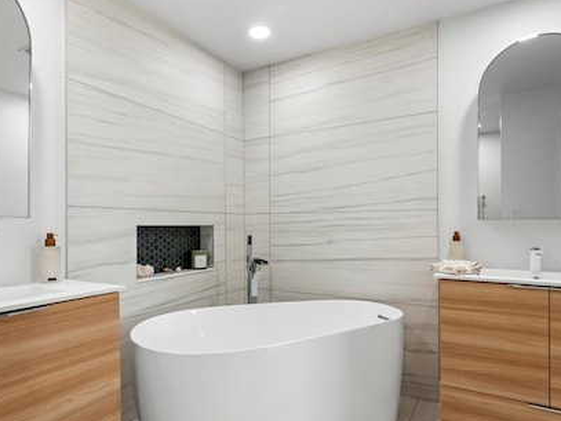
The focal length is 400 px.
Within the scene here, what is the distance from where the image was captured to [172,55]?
259 cm

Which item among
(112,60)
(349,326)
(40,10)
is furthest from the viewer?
(349,326)

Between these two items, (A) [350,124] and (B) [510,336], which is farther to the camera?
(A) [350,124]

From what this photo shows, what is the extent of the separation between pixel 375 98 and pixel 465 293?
143 cm

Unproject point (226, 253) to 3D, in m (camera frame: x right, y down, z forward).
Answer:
(-0.42, 0.33, 3.00)

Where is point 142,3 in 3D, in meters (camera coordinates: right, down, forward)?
(-0.80, -1.18, 2.32)

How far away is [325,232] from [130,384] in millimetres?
1630

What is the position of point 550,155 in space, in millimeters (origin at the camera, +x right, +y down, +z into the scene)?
(1493, -299, 2335)

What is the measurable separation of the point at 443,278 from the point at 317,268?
3.40 feet

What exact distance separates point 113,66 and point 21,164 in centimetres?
79

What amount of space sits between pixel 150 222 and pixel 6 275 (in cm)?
86

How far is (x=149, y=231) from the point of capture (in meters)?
2.60

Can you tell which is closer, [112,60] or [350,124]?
[112,60]

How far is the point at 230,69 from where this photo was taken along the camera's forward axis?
3170 millimetres

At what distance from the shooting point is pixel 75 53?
1980 millimetres

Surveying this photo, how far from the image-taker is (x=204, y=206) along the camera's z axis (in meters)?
2.81

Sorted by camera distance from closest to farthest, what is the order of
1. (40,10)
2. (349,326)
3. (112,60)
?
(40,10)
(112,60)
(349,326)

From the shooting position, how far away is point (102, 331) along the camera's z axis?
4.85 feet

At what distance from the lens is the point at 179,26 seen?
8.48ft

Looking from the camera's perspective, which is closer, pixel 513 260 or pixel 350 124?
pixel 513 260

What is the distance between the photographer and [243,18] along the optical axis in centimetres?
252

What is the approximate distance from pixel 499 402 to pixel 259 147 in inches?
89.6

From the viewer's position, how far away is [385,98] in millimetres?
2776
